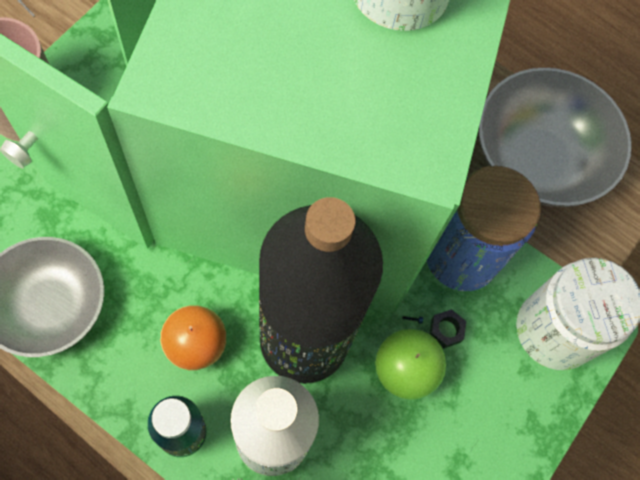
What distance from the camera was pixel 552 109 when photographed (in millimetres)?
873

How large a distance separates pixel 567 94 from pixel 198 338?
47.8cm

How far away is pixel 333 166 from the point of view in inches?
21.27

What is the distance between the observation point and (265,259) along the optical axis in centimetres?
54.6

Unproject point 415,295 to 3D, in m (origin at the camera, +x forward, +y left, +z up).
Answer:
(0.798, -0.097, -0.056)

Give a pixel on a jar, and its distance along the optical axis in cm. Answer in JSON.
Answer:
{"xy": [579, 314], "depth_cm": 68.2}

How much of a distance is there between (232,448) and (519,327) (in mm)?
301

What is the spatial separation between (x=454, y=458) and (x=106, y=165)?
0.414m

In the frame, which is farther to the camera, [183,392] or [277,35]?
[183,392]

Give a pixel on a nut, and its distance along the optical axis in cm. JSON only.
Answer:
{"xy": [452, 319], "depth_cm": 78.0}

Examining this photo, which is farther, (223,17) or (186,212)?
(186,212)

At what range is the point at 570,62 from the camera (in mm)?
1672

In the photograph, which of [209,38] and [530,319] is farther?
[530,319]

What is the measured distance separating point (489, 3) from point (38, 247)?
47.2cm

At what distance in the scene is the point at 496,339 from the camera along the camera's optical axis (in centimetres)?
78.8

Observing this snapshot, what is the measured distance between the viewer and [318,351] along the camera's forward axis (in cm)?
62.8

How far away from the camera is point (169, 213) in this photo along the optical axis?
2.310 ft

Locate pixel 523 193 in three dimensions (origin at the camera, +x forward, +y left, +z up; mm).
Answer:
(687, -177, 40)

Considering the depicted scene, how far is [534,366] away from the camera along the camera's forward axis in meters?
0.781
